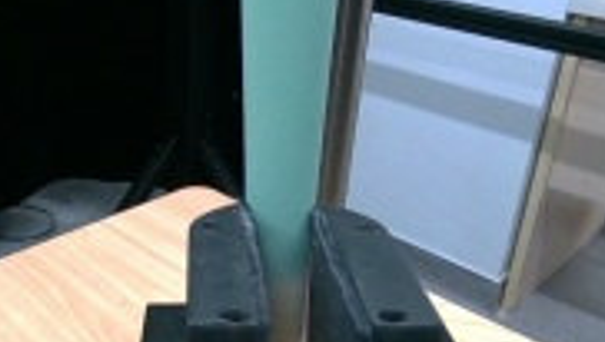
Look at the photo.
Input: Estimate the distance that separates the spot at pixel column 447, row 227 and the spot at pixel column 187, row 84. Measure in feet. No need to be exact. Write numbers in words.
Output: two feet
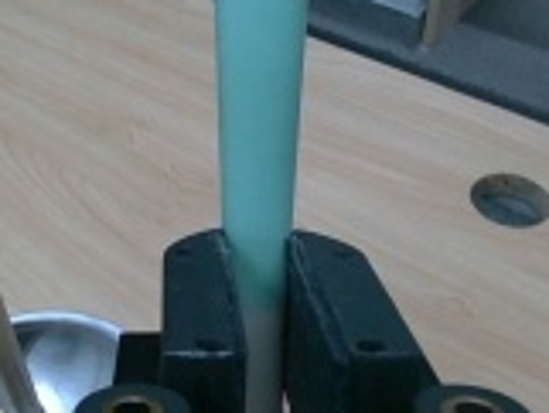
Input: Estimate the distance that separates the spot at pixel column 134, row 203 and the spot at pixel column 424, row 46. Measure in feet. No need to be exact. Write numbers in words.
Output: five feet
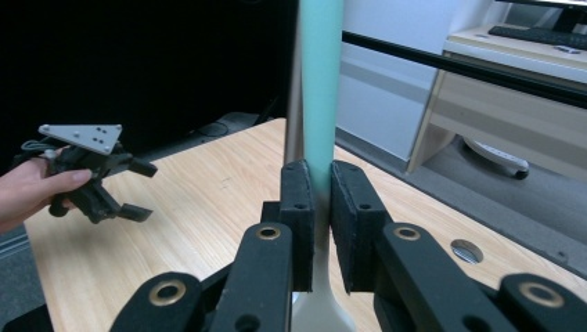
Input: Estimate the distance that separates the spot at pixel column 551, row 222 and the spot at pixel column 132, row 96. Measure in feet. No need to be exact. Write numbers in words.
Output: seven feet
